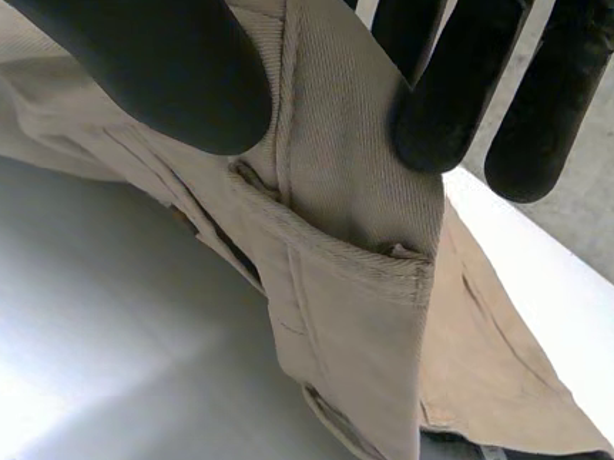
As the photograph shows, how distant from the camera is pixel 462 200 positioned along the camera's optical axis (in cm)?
62.3

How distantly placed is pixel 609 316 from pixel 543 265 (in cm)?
8.4

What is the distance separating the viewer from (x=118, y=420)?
236 millimetres

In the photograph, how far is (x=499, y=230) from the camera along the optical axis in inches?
24.03

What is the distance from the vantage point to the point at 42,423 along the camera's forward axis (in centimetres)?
22.3

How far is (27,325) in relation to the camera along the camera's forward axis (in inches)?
9.74

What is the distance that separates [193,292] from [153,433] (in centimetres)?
7.9

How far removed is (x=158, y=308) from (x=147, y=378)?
0.130 ft

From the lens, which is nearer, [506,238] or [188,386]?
[188,386]

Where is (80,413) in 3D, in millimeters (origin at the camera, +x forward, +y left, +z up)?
(231, 88, -71)

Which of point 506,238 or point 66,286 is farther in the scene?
point 506,238

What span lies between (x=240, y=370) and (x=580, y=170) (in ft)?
1.750

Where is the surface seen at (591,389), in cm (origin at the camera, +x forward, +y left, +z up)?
(45.0, -23.2, -13.0)

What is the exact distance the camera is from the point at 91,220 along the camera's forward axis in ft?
0.996

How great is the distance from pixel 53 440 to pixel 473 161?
23.77 inches

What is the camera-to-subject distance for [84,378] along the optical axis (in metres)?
0.242

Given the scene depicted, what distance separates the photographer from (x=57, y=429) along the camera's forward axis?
224 mm

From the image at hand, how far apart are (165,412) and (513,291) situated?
0.361 meters

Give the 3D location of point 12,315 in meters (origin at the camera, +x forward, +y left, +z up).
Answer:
(0.247, 0.123, -0.035)

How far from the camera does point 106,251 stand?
29.4 cm
